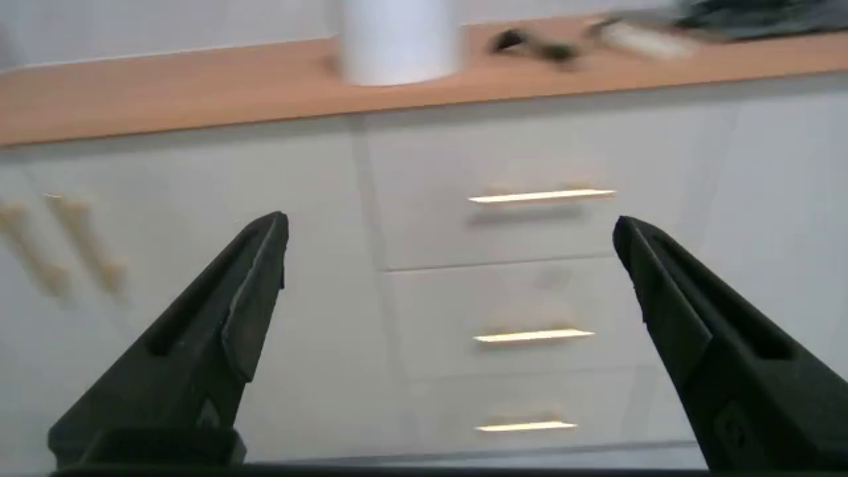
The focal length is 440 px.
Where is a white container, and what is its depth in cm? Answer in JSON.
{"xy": [402, 35], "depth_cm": 43.2}
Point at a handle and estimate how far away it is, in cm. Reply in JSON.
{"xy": [72, 211], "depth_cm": 51.0}
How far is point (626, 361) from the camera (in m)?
0.691
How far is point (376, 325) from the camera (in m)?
0.628
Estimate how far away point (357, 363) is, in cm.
67.2
